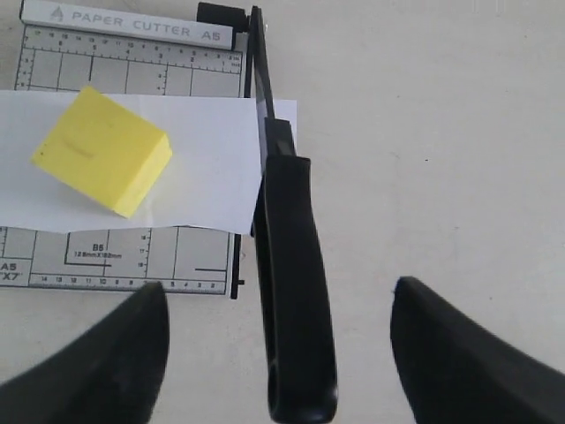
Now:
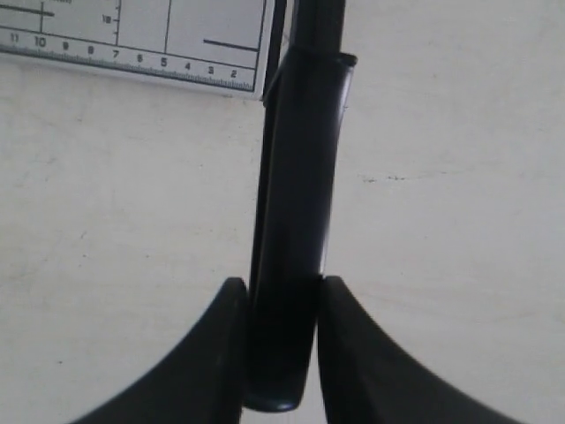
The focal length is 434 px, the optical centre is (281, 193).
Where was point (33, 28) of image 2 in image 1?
[99, 274]
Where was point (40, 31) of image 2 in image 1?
[103, 275]
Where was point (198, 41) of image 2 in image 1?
[191, 270]
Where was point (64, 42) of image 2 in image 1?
[116, 280]
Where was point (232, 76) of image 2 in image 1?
[212, 287]
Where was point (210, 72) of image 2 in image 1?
[199, 286]
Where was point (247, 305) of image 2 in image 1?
on the gripper
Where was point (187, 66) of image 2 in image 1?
[186, 284]
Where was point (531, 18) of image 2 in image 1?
[387, 228]
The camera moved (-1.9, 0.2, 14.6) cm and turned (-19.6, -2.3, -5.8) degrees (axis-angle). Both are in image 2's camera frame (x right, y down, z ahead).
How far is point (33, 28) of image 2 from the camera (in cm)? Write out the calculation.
Match in image 1: (99, 274)
Lens distortion: small
Without the rotation = (99, 274) rotated by (19.6, 2.3, 5.8) degrees = (119, 106)
Shift in x = 119 - 33 = 86 px
Pixels from centre = 119 - 281 = -162 px
Depth = (focal length · move right - pixels from centre · move ahead) / shift = (434 · (-1.9) - (-162) · 14.6) / 86 = (-824.6 - (-2365.2)) / 86 = 1540.6 / 86 = 17.9 cm
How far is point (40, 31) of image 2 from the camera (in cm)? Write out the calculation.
Match in image 1: (103, 275)
Lens distortion: small
Without the rotation = (103, 275) rotated by (19.6, 2.3, 5.8) degrees = (123, 108)
Shift in x = 123 - 40 = 83 px
Pixels from centre = 123 - 281 = -158 px
Depth = (focal length · move right - pixels from centre · move ahead) / shift = (434 · (-1.9) - (-158) · 14.6) / 83 = (-824.6 - (-2306.8)) / 83 = 1482.2 / 83 = 17.9 cm
